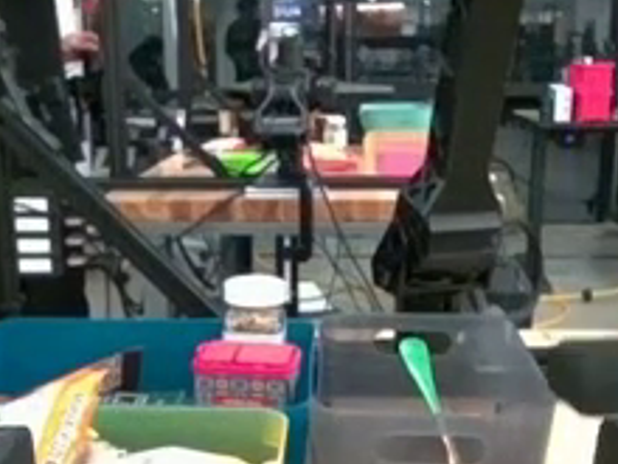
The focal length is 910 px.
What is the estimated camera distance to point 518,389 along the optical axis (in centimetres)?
57.4

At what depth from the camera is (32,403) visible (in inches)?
22.01

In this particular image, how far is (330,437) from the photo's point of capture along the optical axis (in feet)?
1.605

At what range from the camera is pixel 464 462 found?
48.5 cm

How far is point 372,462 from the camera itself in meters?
0.487

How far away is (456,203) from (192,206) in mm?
1124

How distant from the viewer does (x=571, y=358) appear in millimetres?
405

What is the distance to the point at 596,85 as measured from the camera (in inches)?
153.31

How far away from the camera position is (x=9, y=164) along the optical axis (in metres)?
0.737

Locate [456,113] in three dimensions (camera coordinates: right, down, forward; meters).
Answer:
(0.102, -0.081, 0.661)

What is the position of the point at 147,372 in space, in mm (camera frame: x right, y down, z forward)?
(-127, 110, 703)

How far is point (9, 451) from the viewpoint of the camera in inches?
3.70

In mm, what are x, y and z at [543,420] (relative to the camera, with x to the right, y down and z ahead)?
(123, 99, 483)
